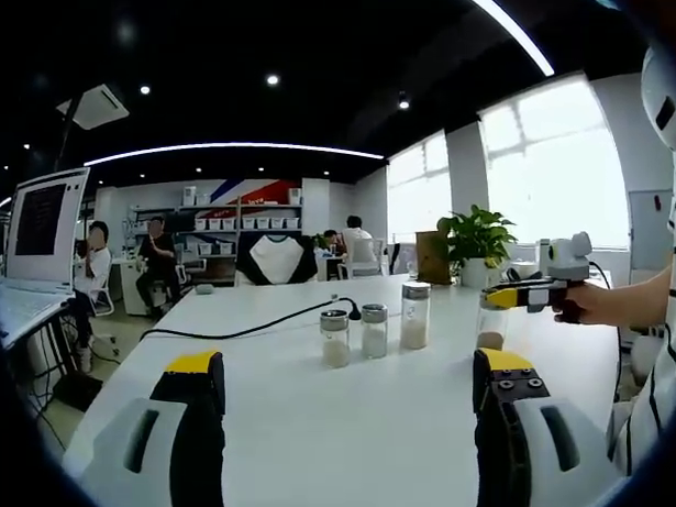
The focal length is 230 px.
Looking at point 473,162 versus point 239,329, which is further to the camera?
point 473,162

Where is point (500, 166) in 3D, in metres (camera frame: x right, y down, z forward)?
(1.921, -1.039, 2.100)

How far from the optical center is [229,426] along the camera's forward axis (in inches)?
7.22

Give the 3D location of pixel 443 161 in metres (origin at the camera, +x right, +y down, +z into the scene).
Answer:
(1.581, -1.402, 3.029)

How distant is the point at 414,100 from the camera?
8.062ft

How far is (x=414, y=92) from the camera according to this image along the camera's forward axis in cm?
228.1

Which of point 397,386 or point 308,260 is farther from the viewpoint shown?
point 308,260

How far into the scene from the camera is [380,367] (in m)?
0.335

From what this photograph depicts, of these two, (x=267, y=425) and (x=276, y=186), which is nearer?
(x=267, y=425)

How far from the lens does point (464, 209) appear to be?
267.7 cm

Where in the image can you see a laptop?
(41,239)

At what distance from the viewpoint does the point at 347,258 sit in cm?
290.4

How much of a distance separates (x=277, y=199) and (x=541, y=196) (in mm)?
5182

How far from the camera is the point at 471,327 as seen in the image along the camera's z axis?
18.20 inches

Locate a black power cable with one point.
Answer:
(266,323)

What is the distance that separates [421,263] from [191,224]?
3490mm

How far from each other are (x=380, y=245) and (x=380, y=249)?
0.143 ft

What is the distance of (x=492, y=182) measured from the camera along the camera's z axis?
2241mm

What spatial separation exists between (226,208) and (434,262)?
5.017m
